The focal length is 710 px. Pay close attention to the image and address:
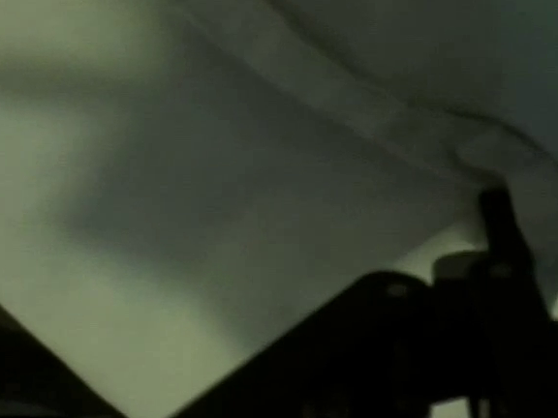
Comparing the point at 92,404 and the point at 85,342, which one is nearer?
the point at 85,342

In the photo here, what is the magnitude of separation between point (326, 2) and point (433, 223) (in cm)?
5.1

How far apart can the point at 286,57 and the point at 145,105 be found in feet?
0.09

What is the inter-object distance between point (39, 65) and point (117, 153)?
2.1 centimetres

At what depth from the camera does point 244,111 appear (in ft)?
0.43

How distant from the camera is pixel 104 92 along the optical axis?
13.2cm

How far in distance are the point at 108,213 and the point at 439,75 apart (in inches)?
2.84

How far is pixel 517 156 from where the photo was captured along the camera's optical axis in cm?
12.7

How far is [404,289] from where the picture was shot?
118 millimetres

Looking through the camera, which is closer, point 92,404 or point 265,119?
point 265,119

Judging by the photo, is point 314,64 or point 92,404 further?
point 92,404

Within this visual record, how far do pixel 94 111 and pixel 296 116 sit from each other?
36 millimetres

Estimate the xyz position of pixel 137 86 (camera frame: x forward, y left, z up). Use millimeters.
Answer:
(130, 24, 22)

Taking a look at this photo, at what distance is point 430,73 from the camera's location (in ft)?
0.39

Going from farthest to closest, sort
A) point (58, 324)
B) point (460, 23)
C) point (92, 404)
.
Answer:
1. point (92, 404)
2. point (58, 324)
3. point (460, 23)

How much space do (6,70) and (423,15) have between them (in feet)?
0.23

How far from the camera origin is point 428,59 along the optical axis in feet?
0.39

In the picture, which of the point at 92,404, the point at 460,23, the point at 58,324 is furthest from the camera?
the point at 92,404

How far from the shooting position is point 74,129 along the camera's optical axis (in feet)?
0.45

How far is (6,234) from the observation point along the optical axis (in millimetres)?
155

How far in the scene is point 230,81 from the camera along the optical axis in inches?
5.05

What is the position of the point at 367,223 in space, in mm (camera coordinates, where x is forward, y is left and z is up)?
(144, -18, -3)

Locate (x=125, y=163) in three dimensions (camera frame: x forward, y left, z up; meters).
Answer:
(0.142, 0.028, 0.009)
